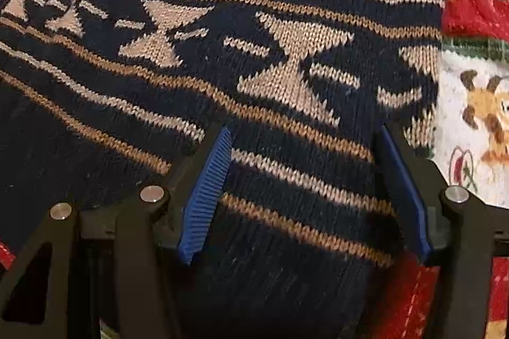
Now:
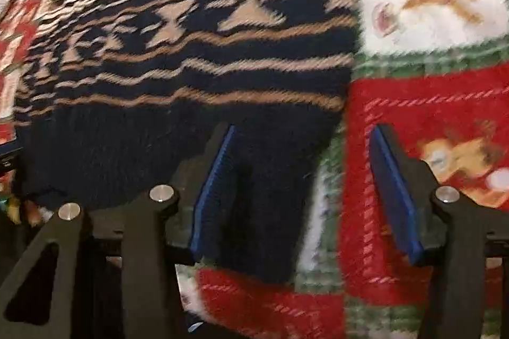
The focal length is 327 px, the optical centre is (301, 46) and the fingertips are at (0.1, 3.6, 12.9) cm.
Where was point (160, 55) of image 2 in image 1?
[136, 79]
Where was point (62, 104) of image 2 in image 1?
out of view
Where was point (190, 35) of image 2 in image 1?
[190, 76]
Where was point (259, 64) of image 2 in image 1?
[293, 177]
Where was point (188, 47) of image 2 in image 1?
[183, 92]
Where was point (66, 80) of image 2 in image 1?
[1, 41]
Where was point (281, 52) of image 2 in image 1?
[329, 173]
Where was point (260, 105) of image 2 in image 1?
[287, 235]
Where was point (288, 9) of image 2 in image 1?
[347, 111]
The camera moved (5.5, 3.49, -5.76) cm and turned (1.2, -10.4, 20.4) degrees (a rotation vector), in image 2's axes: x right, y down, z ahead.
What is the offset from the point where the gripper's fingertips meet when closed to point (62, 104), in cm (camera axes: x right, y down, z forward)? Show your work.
Match in image 1: out of view, so can't triangulate
Depth ≈ 23.3 cm
Right of the camera ≈ -21.5 cm
Down from the camera ≈ 5.2 cm
From the fingertips = (right, down, depth) − fingertips = (-21.5, 5.2, 23.3) − (0.1, 3.6, 12.9) = (-21.6, 1.6, 10.4) cm
Between the fingers? no
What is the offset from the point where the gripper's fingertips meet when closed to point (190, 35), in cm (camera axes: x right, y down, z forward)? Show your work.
Match in image 1: (190, 76)
Lens distortion: small
Without the rotation = (190, 76) rotated by (-1.2, 10.4, -20.4) degrees = (269, 107)
Disparity in x = 269 − 190 = 79 px
Pixels from centre = 269 − 301 = -32 px
Depth = (focal length × move right − pixels from centre × move ahead) ÷ disparity = (327 × 5.5 − (-32) × (-5.76)) ÷ 79 = (1798.5 − 184.32) ÷ 79 = 1614.18 ÷ 79 = 20.4 cm
Right of the camera ≈ -7.3 cm
Down from the camera ≈ -0.7 cm
From the fingertips = (right, down, depth) − fingertips = (-7.3, -0.7, 20.4) − (0.1, 3.6, 12.9) = (-7.4, -4.3, 7.5) cm
Between the fingers? no
